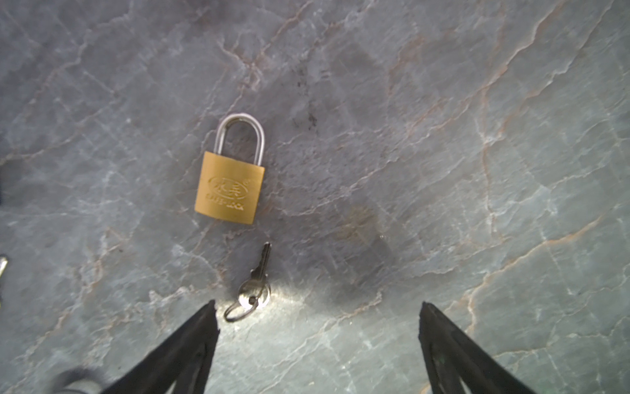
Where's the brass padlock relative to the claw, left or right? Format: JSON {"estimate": "left"}
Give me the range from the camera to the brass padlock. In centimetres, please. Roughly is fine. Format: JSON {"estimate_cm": 9}
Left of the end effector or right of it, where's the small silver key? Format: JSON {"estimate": "left"}
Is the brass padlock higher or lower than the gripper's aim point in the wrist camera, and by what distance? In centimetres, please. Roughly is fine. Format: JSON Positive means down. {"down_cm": -5}
